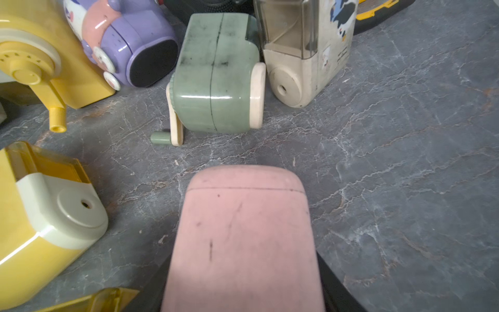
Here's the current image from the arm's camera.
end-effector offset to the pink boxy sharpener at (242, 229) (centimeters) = left: 0.2; up: 3.4; back: 1.5
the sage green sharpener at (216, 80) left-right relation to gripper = left
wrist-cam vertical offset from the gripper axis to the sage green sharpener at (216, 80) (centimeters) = up: 7.5
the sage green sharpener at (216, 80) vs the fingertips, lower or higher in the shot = higher
